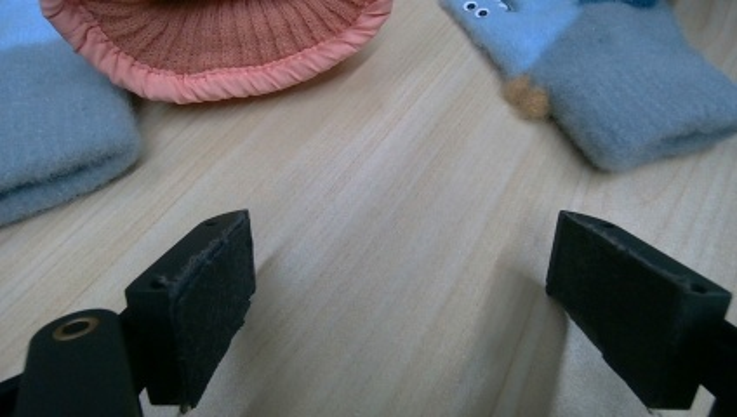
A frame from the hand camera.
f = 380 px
foreground pick, the spot at pixel x=315, y=98 vs the spot at pixel x=628, y=398:
the spot at pixel x=628, y=398
the spot at pixel x=583, y=377 depth estimate:
0.095m
the spot at pixel x=708, y=66 camera range:
0.123m
the spot at pixel x=461, y=264 depth estimate:
0.108m
point-to-point distance the spot at pixel x=628, y=398–the spot at pixel x=708, y=66:
0.109m
depth reading for the spot at pixel x=106, y=108:
0.117m
est. distance the spot at pixel x=315, y=98 to the spot at pixel x=541, y=155:
0.081m
